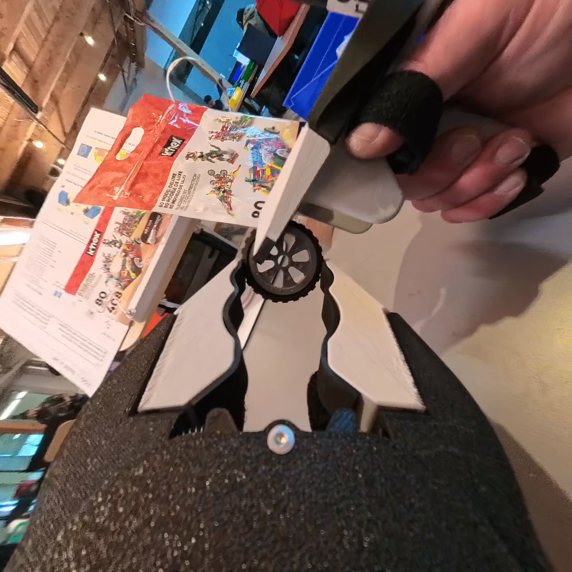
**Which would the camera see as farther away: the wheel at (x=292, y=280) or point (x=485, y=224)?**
Point (x=485, y=224)

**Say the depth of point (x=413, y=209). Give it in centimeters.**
Around 24.5 cm

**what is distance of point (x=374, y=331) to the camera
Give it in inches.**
Around 3.3 in

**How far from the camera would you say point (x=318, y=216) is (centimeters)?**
Around 14.9 cm

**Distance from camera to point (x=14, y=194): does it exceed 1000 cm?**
No

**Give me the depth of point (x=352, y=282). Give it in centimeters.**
Around 11.0 cm

